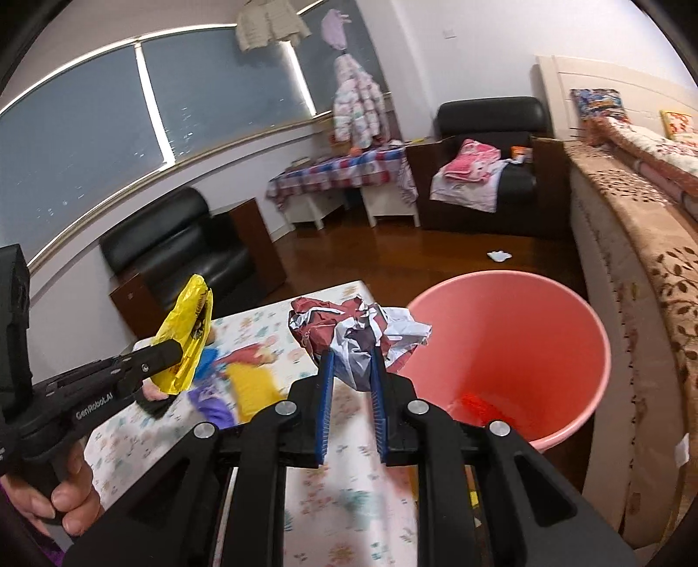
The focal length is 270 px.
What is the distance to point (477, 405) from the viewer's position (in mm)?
356

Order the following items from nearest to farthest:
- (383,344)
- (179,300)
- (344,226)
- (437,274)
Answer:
(383,344), (179,300), (437,274), (344,226)

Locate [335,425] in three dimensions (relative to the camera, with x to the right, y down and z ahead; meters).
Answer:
(-0.014, 0.128, 0.226)

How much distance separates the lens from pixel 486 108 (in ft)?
4.374

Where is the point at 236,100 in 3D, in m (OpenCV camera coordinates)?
(-0.954, -1.571, 1.701)

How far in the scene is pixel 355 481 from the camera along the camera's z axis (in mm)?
171

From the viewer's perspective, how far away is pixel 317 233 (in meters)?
2.146

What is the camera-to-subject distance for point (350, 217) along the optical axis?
2.232 meters

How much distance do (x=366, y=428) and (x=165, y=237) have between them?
1694mm

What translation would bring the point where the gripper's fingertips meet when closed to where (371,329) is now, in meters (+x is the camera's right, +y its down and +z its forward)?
(0.009, -0.017, -0.006)

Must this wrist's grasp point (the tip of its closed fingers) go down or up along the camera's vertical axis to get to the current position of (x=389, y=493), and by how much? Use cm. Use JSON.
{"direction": "down", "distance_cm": 15.6}

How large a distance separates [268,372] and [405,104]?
2124mm

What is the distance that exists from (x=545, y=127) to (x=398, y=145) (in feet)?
3.375

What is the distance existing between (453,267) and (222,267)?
1.136 m

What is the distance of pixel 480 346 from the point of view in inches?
13.33

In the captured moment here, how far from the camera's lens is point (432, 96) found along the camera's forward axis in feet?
5.285

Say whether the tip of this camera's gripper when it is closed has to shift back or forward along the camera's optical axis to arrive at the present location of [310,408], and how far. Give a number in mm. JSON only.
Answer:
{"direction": "back", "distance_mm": 49}

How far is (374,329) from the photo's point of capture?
0.405 ft

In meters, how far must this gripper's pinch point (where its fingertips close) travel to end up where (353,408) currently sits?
0.130

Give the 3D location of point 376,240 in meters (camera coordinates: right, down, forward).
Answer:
(0.167, -0.303, 1.727)

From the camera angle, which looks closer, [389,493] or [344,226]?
[389,493]

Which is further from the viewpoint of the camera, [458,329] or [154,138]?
[154,138]

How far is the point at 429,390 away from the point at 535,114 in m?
1.843

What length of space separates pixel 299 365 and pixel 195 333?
0.505 ft

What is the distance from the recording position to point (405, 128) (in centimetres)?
182.4

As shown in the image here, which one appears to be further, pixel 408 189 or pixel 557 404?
pixel 408 189

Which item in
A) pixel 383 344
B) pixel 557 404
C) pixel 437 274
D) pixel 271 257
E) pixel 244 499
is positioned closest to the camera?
pixel 244 499
